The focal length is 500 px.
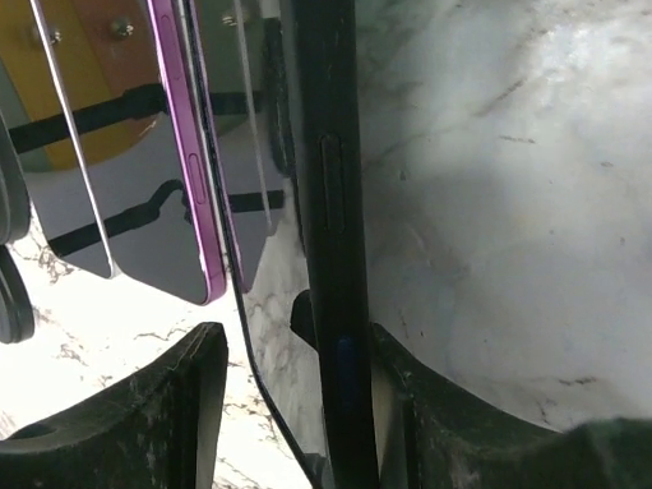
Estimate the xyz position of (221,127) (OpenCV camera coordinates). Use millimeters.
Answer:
(-29, -33, 141)

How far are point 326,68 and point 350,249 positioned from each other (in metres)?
0.034

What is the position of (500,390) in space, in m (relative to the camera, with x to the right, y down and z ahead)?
(0.045, 0.038, 0.129)

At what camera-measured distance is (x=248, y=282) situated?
0.156 m

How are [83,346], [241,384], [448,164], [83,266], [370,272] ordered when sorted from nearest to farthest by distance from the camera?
[448,164]
[370,272]
[241,384]
[83,266]
[83,346]

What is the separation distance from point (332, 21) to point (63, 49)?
0.143m

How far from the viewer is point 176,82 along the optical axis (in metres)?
0.156

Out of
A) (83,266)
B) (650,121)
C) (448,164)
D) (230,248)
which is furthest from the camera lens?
(83,266)

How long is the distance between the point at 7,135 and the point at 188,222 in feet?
0.522

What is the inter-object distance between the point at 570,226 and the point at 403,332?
0.055m

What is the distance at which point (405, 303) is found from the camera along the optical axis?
5.47 inches

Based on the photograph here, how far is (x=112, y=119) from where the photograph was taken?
0.593ft

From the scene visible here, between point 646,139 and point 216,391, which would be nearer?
point 646,139

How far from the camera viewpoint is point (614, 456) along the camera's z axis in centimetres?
3.1

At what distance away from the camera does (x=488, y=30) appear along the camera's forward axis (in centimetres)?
10.2

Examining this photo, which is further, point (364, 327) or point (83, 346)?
point (83, 346)

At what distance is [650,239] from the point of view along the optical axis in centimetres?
9.7

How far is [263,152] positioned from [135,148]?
74 millimetres

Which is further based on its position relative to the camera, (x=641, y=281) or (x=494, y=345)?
(x=494, y=345)

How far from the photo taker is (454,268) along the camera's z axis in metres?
0.125

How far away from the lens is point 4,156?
10.37 inches

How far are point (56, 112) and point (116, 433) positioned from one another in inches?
7.07

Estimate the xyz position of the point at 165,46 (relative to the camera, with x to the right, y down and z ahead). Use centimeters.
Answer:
(-4.8, -5.9, 15.1)
